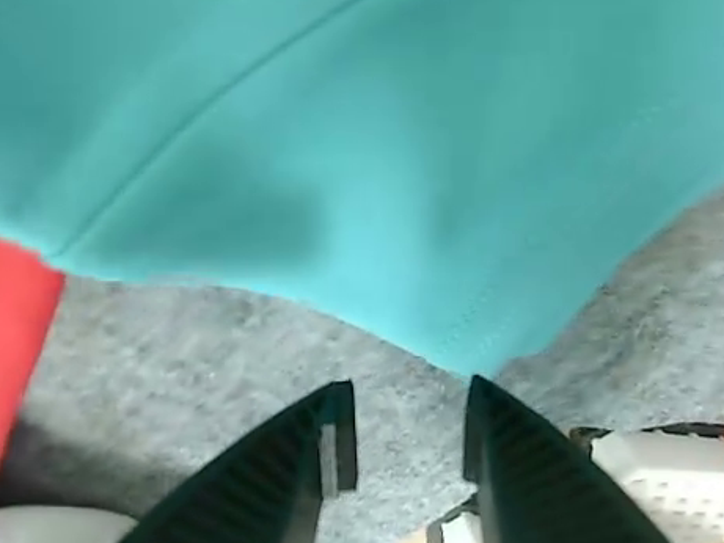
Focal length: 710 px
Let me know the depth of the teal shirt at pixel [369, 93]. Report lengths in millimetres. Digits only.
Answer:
118
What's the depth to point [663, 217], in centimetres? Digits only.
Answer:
15.3
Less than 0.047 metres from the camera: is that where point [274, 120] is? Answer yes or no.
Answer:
no
